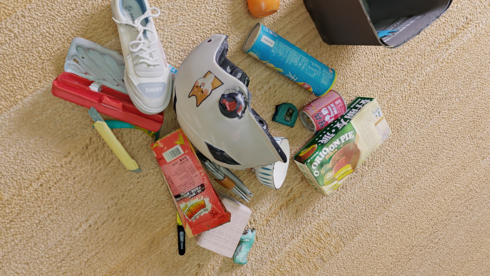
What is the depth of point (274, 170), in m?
0.754
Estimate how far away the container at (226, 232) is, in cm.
77.5
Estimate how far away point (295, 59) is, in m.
0.739
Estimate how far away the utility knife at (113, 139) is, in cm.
67.6
